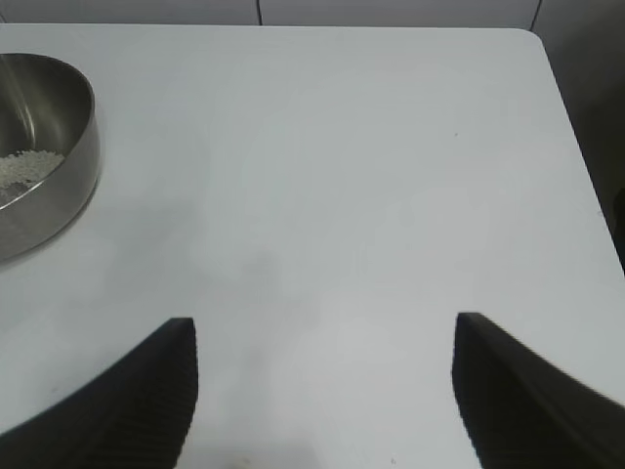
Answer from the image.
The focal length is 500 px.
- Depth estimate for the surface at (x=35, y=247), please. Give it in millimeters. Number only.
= 392
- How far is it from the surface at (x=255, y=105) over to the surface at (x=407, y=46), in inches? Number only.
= 8
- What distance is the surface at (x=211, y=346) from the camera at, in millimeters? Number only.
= 337
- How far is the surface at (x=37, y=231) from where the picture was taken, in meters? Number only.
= 0.36
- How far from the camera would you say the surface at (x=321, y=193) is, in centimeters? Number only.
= 43
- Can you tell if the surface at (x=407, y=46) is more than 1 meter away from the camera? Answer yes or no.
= No
